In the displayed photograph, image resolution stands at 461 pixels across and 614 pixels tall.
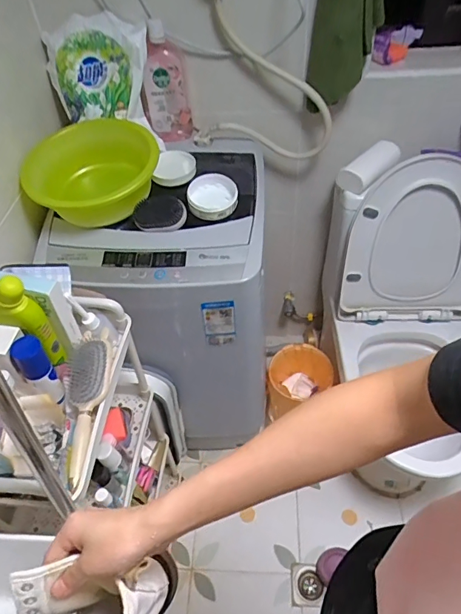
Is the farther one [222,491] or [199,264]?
[199,264]

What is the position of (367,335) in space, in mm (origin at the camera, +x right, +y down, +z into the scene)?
(388, 80, 1256)

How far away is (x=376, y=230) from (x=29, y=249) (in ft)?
2.636

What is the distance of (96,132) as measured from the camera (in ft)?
2.889

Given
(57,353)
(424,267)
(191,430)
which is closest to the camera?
(57,353)

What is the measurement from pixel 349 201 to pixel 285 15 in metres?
0.422

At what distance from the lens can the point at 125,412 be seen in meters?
0.942

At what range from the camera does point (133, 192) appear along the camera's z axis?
856mm

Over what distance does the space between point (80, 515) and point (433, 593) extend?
0.308m

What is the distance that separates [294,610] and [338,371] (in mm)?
637

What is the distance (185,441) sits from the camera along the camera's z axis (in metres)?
1.302

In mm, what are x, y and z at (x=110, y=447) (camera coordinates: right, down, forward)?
(-218, 256, 803)

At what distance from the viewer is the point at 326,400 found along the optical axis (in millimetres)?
363

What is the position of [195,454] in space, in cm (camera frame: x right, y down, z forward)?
(-11.3, 47.2, 141.3)

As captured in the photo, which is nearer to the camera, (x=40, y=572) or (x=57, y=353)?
(x=40, y=572)

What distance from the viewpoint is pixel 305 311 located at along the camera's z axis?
5.188 ft

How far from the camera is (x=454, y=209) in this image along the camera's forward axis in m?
1.032

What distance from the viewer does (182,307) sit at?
87.1cm

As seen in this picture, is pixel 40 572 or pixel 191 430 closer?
pixel 40 572

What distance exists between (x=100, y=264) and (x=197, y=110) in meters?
0.428

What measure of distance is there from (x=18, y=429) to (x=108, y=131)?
0.645m

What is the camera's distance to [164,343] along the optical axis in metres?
0.961

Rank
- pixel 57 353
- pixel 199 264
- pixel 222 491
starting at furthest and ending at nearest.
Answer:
pixel 199 264 → pixel 57 353 → pixel 222 491
